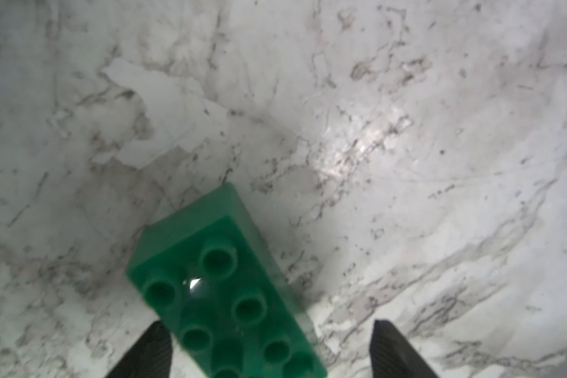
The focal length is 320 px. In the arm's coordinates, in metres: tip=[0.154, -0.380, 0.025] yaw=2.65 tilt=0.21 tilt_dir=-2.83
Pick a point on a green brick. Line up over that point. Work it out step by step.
Green brick: at (238, 322)
Where the gripper would land: (266, 335)
Offset right in the picture ≈ -0.008 m
Offset up in the picture ≈ 0.017 m
Picture right, in the arm's axes = (cos(yaw), sin(yaw)) = (cos(2.65), sin(2.65)) = (-0.882, 0.472)
Picture up, in the arm's axes = (-sin(yaw), cos(yaw)) = (-0.472, -0.882)
Move = offset right · picture right + offset up · picture up = -0.008 · (-0.882, 0.472) + 0.017 · (-0.472, -0.882) = (-0.001, -0.019) m
New position = tip + move = (0.154, -0.380) + (-0.001, -0.019) = (0.153, -0.399) m
Distance to move = √((-0.001)² + (-0.019)²) = 0.019 m
Lined up to begin with (within 0.02 m)? 0.019 < 0.02, so yes
